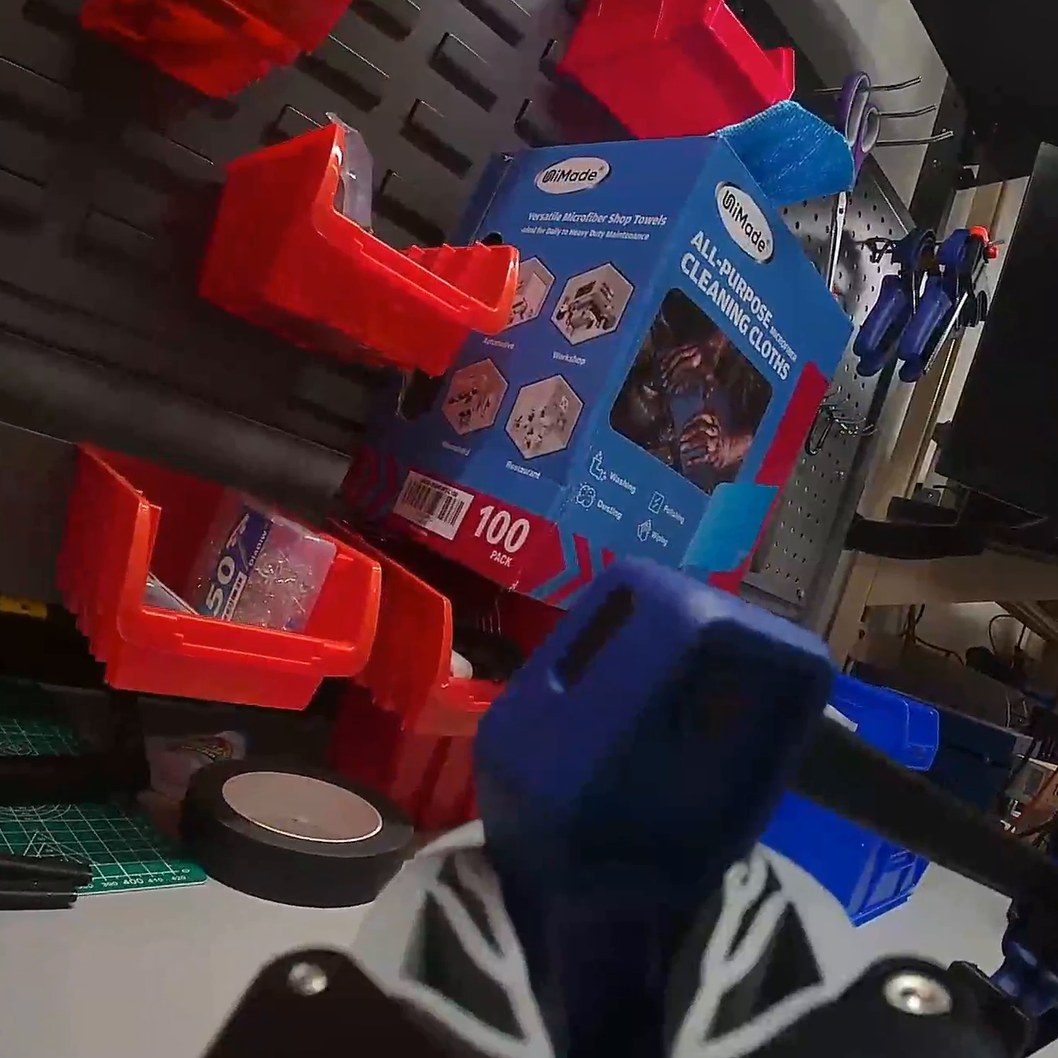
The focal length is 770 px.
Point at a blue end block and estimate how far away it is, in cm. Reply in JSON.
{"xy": [646, 710], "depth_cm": 7.9}
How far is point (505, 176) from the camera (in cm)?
43.7
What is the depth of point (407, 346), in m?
0.348
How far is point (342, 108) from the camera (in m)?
0.419
